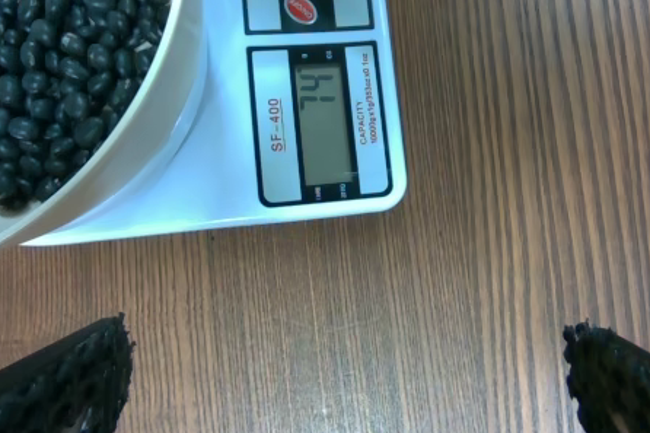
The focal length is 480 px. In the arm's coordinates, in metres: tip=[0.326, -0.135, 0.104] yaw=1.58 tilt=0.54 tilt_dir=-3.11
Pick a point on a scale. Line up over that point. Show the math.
Scale: pixel (283, 153)
Going straight down, the gripper lands at: (363, 274)
Gap right in the picture ≈ -0.034 m
Gap up in the picture ≈ 0.052 m
Picture right, in the arm's axes = (cos(yaw), sin(yaw)) = (cos(1.58), sin(1.58)) = (-0.009, 1.000)
Picture up, in the arm's axes = (-sin(yaw), cos(yaw)) = (-1.000, -0.009)
Move = gap right · picture right + gap up · picture up = -0.034 · (-0.009, 1.000) + 0.052 · (-1.000, -0.009) = (-0.052, -0.034) m
New position = tip + move = (0.326, -0.135) + (-0.052, -0.034) = (0.274, -0.169) m
Distance to move = √((-0.052)² + (-0.034)²) = 0.062 m
Lined up to begin with (within 0.02 m)? 0.062 ≥ 0.02, so no
